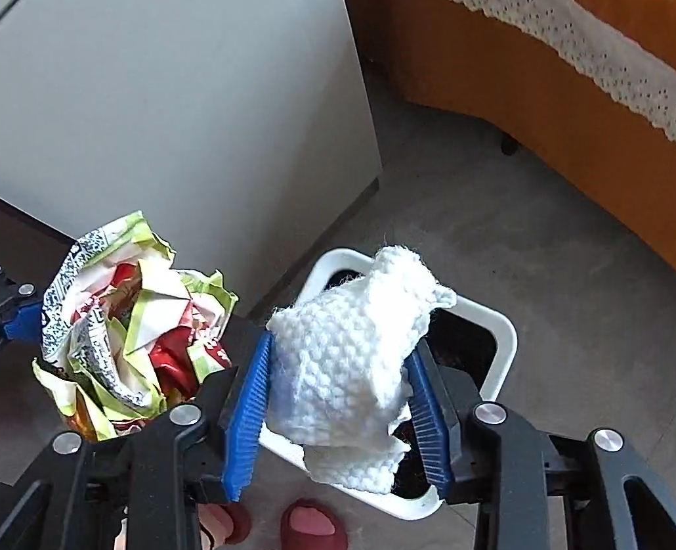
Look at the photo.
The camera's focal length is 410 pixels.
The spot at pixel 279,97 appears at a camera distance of 358 millimetres.
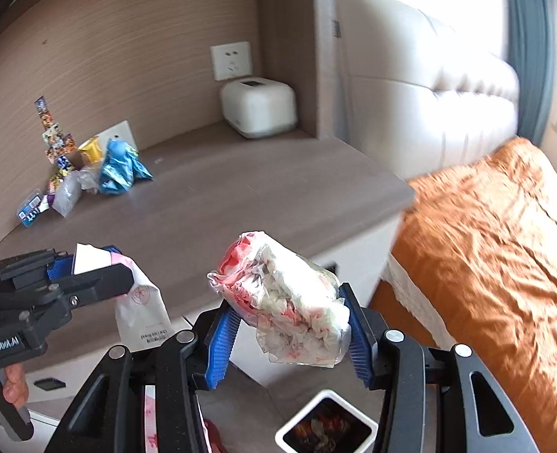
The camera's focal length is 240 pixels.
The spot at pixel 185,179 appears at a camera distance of 346 millimetres.
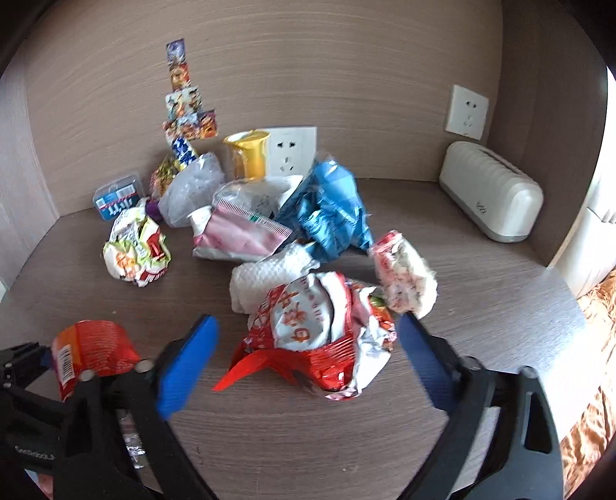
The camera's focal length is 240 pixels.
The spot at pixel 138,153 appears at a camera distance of 284 millimetres.
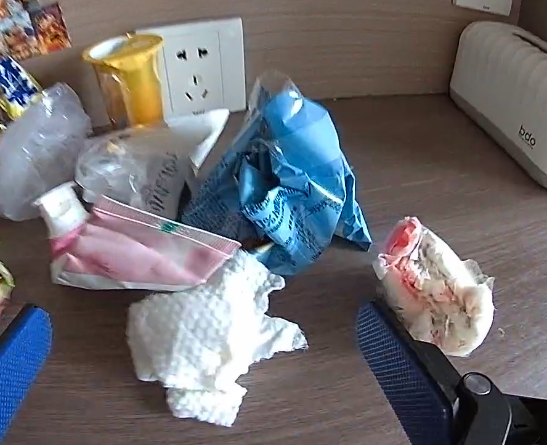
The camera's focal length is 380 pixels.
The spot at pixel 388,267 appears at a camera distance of 153 millimetres.
